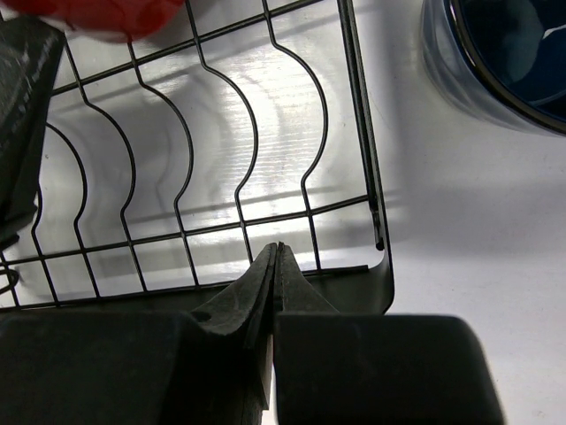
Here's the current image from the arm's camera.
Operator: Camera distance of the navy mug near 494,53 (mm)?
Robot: 153 mm
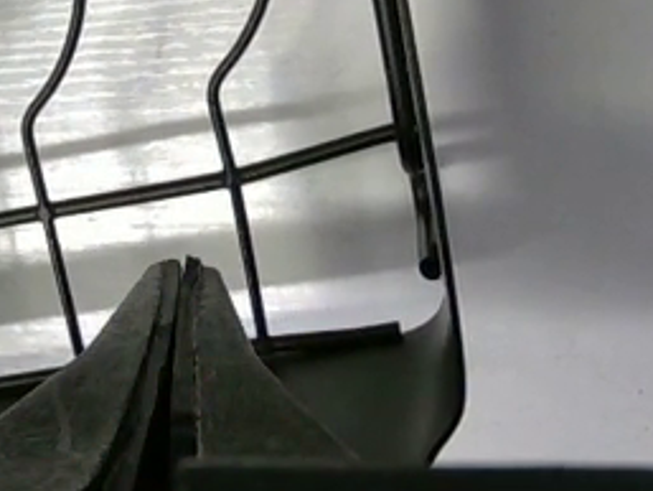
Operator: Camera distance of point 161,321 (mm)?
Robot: 117 mm
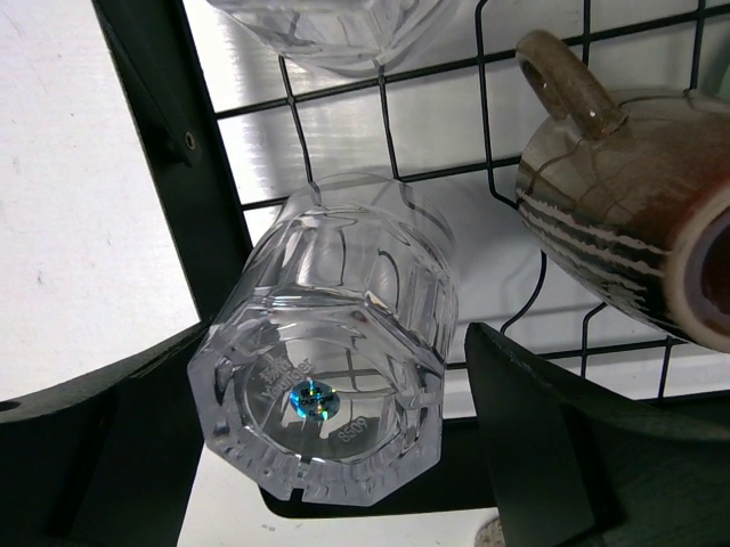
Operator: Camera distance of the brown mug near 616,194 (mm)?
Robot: 105 mm
